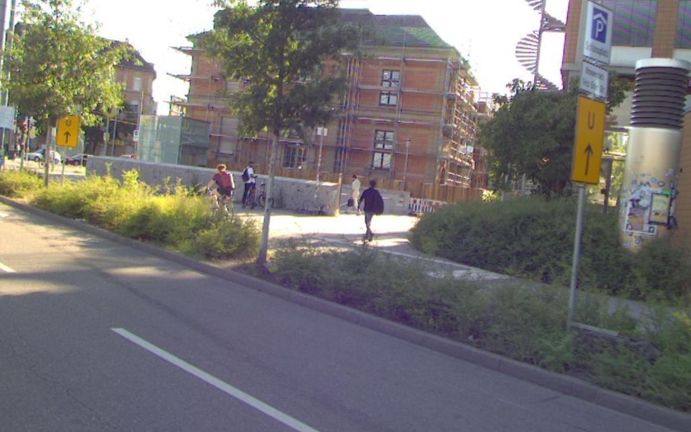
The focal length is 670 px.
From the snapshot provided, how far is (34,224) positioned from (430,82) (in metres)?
33.7

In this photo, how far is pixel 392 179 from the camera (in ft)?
150

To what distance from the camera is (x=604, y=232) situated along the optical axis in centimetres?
1318

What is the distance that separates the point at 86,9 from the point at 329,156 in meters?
27.8

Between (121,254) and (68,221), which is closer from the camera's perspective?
(121,254)

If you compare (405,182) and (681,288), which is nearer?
(681,288)

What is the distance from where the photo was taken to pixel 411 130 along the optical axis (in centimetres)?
4533

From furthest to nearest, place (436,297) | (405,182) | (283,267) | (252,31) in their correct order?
(405,182) > (252,31) > (283,267) > (436,297)

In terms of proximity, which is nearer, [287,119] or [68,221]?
[287,119]

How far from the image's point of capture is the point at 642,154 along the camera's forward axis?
491 inches

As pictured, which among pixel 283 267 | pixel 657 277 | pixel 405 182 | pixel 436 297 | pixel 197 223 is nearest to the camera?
pixel 436 297

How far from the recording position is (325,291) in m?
9.28

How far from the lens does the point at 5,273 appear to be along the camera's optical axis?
27.3 ft

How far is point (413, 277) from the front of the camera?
8.27 m

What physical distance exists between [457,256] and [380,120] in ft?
101

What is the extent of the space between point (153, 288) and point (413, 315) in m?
3.42

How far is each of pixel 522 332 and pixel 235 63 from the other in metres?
6.51

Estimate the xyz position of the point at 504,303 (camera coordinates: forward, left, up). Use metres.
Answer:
(7.86, -1.85, -0.98)

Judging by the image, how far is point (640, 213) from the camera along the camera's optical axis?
491 inches

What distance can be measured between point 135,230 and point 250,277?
160 inches

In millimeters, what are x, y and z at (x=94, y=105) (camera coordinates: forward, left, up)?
(19688, 7481, 3159)

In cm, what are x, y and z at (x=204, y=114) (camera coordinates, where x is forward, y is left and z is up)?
(5083, 1079, 749)

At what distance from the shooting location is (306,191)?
2774 cm
